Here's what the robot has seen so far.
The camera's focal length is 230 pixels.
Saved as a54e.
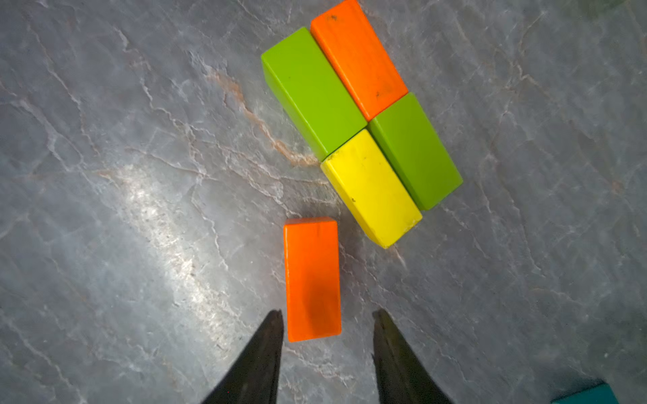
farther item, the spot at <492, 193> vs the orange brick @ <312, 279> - The spot at <492, 193>.
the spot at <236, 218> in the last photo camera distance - 14.5 cm.
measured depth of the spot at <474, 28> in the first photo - 17.4 cm.
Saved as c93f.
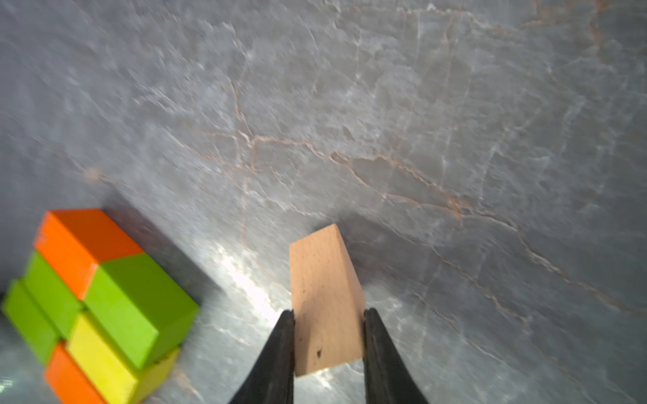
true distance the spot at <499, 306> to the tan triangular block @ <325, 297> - 8.8 cm.
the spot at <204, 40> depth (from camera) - 15.7 cm.
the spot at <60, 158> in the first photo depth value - 13.0 cm.
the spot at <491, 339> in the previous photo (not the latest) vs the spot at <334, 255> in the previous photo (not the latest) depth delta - 5.0 cm.
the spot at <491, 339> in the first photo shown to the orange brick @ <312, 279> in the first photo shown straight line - 15.8 cm.
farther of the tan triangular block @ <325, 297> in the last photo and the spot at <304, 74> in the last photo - The spot at <304, 74> in the last photo.
